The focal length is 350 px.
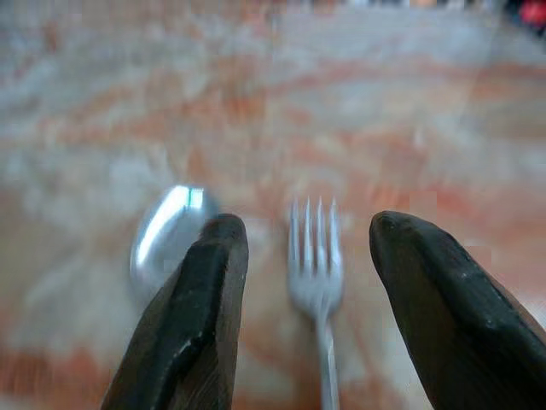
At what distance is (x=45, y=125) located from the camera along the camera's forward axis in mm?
257

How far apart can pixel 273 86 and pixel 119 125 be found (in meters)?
0.138

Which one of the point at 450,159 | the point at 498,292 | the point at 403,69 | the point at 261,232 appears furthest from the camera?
the point at 403,69

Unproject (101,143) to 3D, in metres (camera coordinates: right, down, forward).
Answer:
(-0.117, -0.040, 0.236)

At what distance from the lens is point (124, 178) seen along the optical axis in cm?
20.4

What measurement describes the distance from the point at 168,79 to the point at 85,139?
118mm

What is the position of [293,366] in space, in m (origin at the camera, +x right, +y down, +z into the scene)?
(0.008, 0.057, 0.119)

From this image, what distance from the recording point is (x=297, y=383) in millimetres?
115

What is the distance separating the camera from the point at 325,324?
130 mm

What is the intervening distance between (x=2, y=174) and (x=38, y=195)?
3.8 cm

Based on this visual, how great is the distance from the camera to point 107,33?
45.7cm

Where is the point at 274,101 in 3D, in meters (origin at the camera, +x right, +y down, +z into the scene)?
(0.002, -0.085, 0.289)

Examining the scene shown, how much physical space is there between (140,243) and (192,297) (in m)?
0.091

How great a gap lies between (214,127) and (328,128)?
0.273 ft

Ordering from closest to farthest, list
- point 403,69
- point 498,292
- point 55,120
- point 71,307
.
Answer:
1. point 498,292
2. point 71,307
3. point 55,120
4. point 403,69

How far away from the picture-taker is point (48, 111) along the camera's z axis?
0.905ft

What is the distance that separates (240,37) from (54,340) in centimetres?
41.5

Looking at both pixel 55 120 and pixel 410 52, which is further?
pixel 410 52

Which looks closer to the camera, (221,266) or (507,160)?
(221,266)

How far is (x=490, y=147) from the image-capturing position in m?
0.231

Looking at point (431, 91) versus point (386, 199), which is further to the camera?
point (431, 91)

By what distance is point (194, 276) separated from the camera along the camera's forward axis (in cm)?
6.7

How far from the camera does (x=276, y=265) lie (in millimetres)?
151
